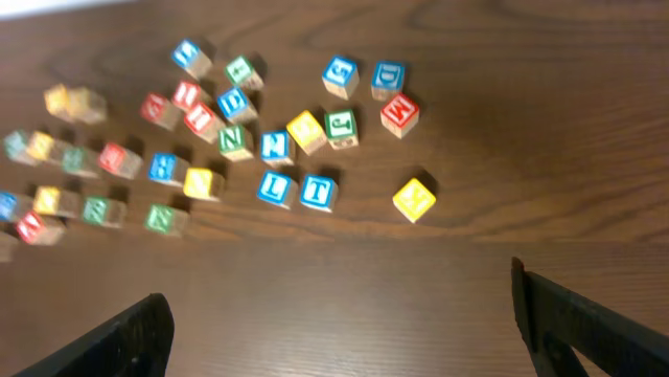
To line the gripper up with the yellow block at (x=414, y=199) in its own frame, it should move 8 cm to the right and 7 cm down.
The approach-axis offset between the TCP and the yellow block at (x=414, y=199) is 22 cm.
